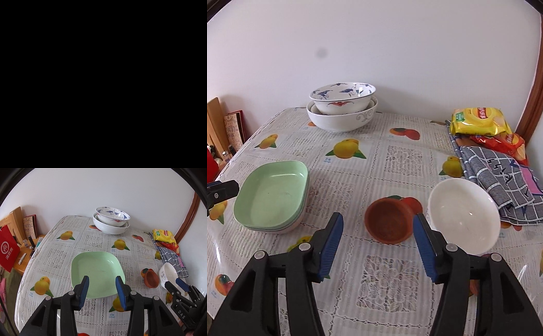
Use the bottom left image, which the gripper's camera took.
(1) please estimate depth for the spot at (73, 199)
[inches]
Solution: 14.9 inches, roughly.
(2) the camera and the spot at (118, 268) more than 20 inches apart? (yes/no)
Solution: no
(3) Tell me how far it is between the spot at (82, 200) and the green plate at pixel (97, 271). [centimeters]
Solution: 43.9 centimeters or so.
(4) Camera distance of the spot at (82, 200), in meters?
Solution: The spot at (82, 200) sits about 0.394 meters away.
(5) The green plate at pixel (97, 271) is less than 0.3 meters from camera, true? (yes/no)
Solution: yes
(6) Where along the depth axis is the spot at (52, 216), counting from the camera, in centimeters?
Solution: I'd estimate 45.4 centimeters.
